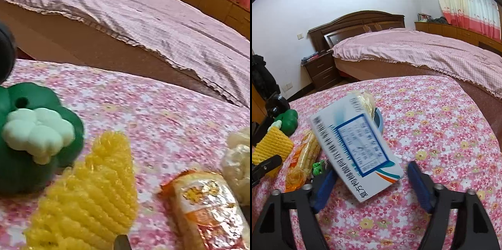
The camera depth at the bed at (133, 16) is 913 millimetres.
The picture puts the orange-and-yellow snack packet at (213, 230) at a depth of 129 millimetres.
Along the camera's viewing axis, the surface at (173, 81) is 779 millimetres out.
Relative to the camera, the surface at (202, 50) sits at a depth of 819 millimetres.
The segment joining the bed at (133, 16) and the orange-and-yellow snack packet at (213, 230) has a length of 918 millimetres.
As for the surface at (40, 81) and the surface at (237, 184), the farther away is the surface at (40, 81).
